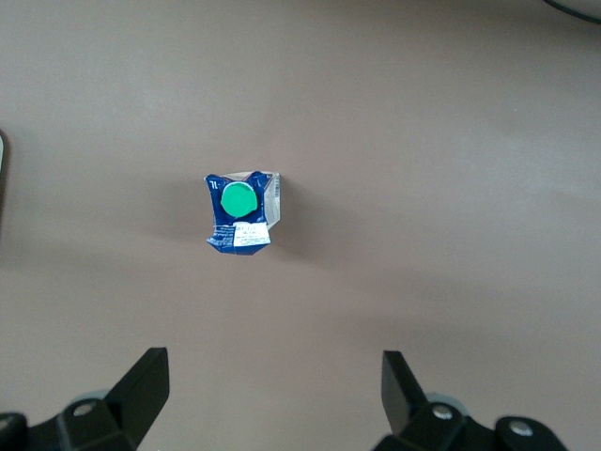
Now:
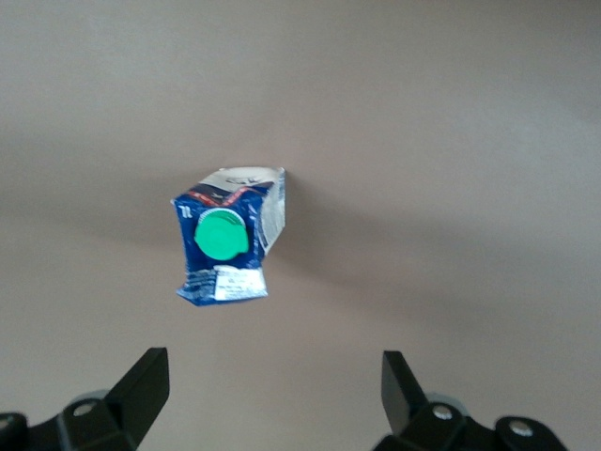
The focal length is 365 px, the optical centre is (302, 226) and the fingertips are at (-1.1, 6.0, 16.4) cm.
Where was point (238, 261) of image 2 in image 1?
[251, 217]
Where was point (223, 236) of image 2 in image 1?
[240, 199]
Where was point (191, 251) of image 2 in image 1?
[217, 211]
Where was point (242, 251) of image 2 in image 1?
[253, 210]
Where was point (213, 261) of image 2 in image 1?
[233, 219]
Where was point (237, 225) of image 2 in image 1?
[250, 191]
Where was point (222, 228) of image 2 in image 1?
[239, 194]
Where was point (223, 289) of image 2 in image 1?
[239, 239]
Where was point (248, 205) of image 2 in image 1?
[257, 180]
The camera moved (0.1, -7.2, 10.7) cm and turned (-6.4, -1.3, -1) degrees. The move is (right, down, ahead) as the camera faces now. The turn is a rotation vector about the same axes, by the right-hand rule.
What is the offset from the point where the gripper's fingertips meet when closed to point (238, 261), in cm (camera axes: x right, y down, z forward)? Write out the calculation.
Match in image 1: (251, 217)
Lens distortion: small
Corrected for the turn = (251, 217) rotated by (6.4, 1.3, 1) degrees = (260, 175)
Shift in y = 175 − 261 = -86 px
Pixels from centre = 175 − 226 = -51 px
Depth = (focal length × move down − pixels from centre × move ahead) / shift = (365 × (-7.2) − (-51) × 10.7) / (-86) = (-2628 − (-545.7)) / (-86) = -2082.3 / (-86) = 24.2 cm
Right of the camera = (x − centre x) × depth / focal length = (238 − 302) × 24.2 / 365 = -4.2 cm
Down from the camera = (y − centre y) × depth / focal length = (261 − 226) × 24.2 / 365 = 2.3 cm
Offset = (right, down, depth) − fingertips = (-4.2, 2.3, 24.2) − (-1.1, 6.0, 16.4) = (-3.1, -3.7, 7.8) cm
Would the fingertips close on that exact spot? no
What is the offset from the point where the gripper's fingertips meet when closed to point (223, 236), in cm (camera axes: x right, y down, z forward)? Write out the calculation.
Match in image 1: (240, 199)
Lens distortion: small
Corrected for the turn = (240, 199) rotated by (6.4, 1.3, 1) degrees = (248, 157)
Shift in y = 157 − 236 = -79 px
Pixels from centre = 157 − 226 = -69 px
Depth = (focal length × move down − pixels from centre × move ahead) / shift = (365 × (-7.2) − (-69) × 10.7) / (-79) = (-2628 − (-738.3)) / (-79) = -1889.7 / (-79) = 23.9 cm
Right of the camera = (x − centre x) × depth / focal length = (223 − 302) × 23.9 / 365 = -5.2 cm
Down from the camera = (y − centre y) × depth / focal length = (236 − 226) × 23.9 / 365 = 0.7 cm
Offset = (right, down, depth) − fingertips = (-5.2, 0.7, 23.9) − (-1.1, 6.0, 16.4) = (-4.1, -5.3, 7.5) cm
Would the fingertips close on that exact spot? no
